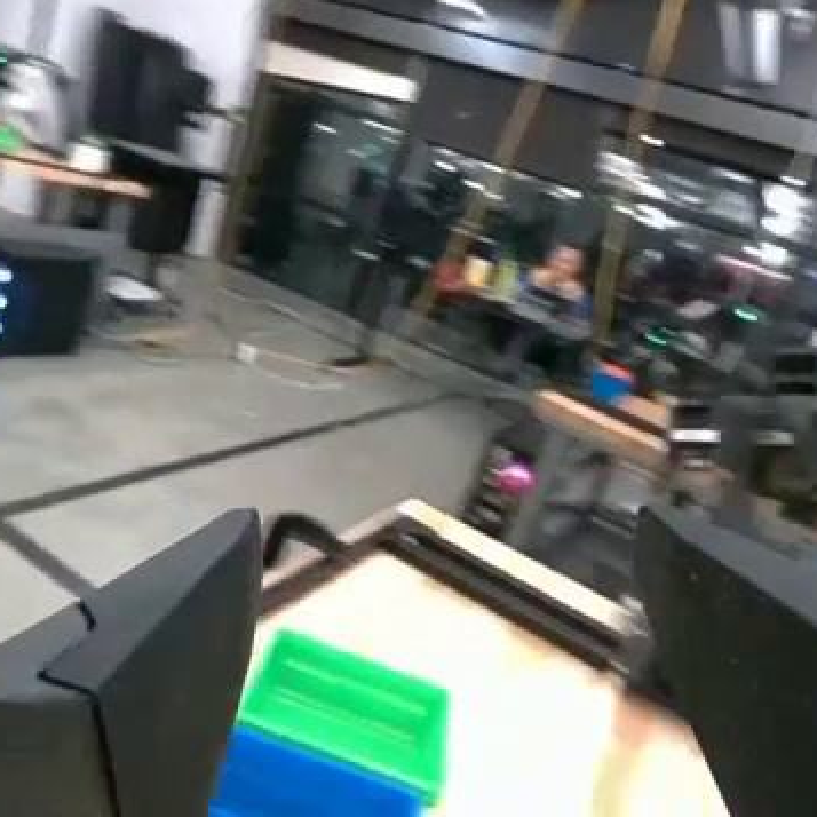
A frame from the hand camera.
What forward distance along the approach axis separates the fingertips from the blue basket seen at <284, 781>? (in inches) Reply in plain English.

Along the tool axis, the blue basket seen at <284, 781> sits beyond the tool tip by 10.4 in.

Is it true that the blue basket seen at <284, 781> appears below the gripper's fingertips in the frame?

Yes.

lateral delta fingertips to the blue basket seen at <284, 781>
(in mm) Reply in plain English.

The left/right displacement of the blue basket seen at <284, 781> relative to the tool tip is 72 mm left.

